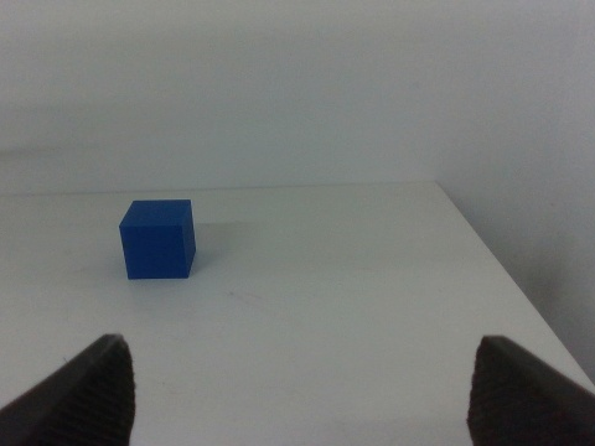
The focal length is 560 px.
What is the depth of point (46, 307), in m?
0.444
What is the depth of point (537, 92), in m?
0.611
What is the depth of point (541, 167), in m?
0.649
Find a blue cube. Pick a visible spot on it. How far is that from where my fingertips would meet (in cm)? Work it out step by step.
Where the fingertips would meet: at (301, 376), depth ≈ 11.9 cm
Blue cube: at (158, 234), depth ≈ 45.6 cm
Forward = object depth − fingertip depth = 45.6 − 11.9 = 33.7 cm
Right of the fingertips ≈ -9.6 cm
Down from the fingertips ≈ -2.5 cm
Total distance = √(forward² + right² + down²) = √(33.7² + (-9.6)² + (-2.5)²) = 35.1 cm
